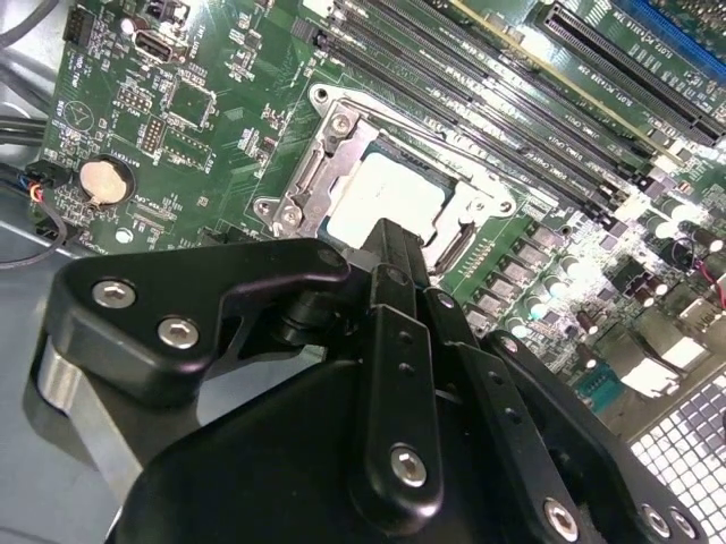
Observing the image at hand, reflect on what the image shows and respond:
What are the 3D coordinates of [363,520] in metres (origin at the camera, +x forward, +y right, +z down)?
(0.061, 0.000, 0.034)

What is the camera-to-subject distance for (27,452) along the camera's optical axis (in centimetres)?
27.7

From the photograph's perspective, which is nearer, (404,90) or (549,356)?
(404,90)

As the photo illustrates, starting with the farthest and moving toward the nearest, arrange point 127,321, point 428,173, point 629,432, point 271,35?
point 629,432, point 428,173, point 271,35, point 127,321

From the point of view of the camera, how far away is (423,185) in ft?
0.63

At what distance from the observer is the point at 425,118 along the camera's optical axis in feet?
0.61

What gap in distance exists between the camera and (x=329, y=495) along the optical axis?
62 millimetres

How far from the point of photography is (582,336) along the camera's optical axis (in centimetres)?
23.8

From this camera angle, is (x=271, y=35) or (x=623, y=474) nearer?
(x=623, y=474)

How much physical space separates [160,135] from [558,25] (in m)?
0.16

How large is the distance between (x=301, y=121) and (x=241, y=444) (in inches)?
6.00

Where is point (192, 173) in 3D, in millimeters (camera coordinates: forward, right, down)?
(200, -75, -42)

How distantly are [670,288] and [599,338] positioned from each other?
42 mm

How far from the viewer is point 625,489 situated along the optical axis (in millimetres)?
83

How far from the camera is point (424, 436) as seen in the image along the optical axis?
0.07 meters

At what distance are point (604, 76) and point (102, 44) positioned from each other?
19.9 cm

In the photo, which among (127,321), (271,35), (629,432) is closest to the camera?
(127,321)

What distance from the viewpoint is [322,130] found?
186mm

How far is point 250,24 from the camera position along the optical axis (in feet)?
0.56

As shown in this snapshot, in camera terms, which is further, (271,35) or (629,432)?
(629,432)

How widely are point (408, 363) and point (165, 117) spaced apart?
160mm

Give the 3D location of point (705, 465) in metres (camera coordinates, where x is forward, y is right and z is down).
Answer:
(0.190, 0.147, 0.084)

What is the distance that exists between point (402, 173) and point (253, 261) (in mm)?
108
